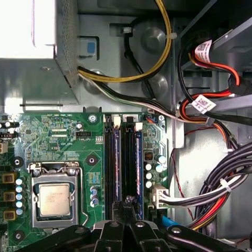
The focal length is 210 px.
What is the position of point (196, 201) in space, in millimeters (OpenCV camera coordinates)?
(60, 64, 180)

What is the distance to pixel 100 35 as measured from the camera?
22.7 centimetres

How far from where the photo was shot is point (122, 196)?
21.0cm

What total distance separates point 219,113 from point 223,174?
53mm

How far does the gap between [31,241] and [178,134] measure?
190 mm

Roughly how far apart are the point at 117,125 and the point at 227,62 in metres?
0.124

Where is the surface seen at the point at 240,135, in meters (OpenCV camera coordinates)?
(0.102, 0.009, 0.192)

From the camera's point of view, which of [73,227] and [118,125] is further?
[118,125]

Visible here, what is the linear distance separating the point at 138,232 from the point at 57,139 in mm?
137

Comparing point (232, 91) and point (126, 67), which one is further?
point (126, 67)

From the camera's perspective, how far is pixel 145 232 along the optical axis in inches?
3.92

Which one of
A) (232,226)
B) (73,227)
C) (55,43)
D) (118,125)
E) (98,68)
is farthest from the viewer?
(232,226)

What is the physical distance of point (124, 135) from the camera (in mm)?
209

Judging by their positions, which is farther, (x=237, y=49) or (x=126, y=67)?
(x=126, y=67)

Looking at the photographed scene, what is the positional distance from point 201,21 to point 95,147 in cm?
15.6

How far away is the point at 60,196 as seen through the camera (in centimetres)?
20.2

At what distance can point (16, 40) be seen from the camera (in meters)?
0.070

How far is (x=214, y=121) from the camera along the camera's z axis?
207 millimetres

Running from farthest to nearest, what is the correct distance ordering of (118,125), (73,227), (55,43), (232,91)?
1. (118,125)
2. (232,91)
3. (73,227)
4. (55,43)

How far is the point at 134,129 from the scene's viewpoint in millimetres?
207

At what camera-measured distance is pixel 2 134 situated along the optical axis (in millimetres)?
191

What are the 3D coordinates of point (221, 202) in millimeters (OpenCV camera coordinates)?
(79, 64, 177)

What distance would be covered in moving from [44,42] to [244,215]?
292 millimetres
